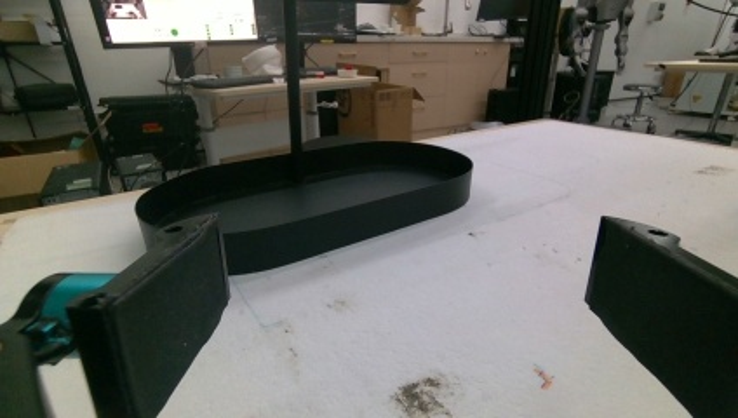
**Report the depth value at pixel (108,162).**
2.430 meters or so.

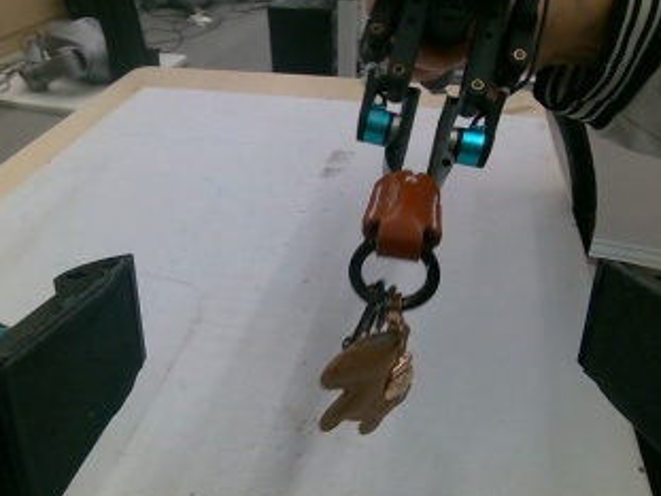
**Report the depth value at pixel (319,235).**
0.375 meters or so.

